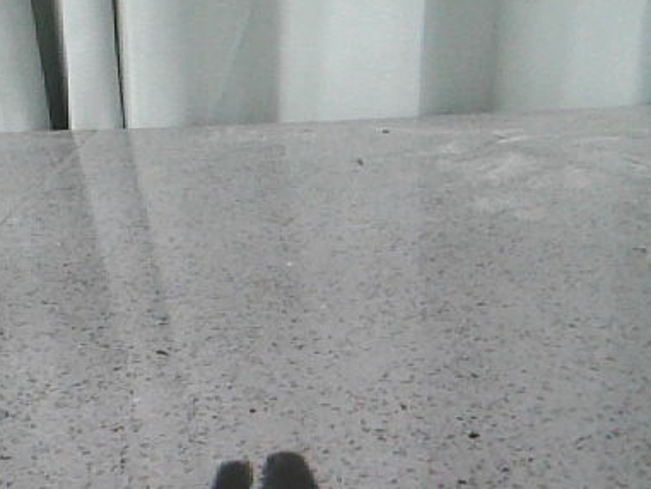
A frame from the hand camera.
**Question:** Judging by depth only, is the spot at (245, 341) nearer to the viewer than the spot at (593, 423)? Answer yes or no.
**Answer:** No.

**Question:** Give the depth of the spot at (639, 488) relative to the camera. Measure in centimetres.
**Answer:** 25.1

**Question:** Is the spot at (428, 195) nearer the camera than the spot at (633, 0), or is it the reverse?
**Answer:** spot at (428, 195)

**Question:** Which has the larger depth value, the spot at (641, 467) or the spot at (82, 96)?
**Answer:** spot at (82, 96)

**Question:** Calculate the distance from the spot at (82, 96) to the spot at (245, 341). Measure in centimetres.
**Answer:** 38.7

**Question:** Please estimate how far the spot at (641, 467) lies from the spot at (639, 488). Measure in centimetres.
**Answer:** 1.0

